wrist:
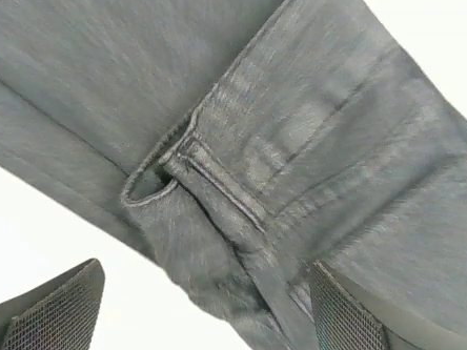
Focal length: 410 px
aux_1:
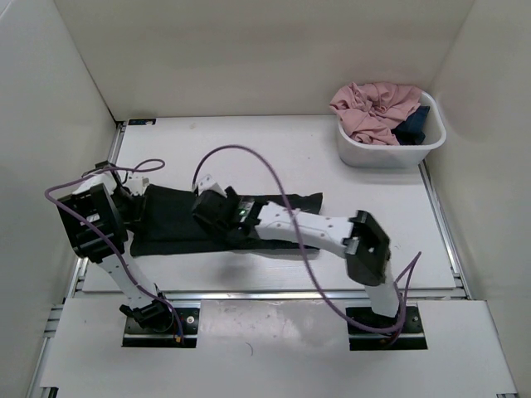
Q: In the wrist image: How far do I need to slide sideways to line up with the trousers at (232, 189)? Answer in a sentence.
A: Centering the tool tip on the trousers at (232, 189) calls for a sideways translation of 12 millimetres to the right.
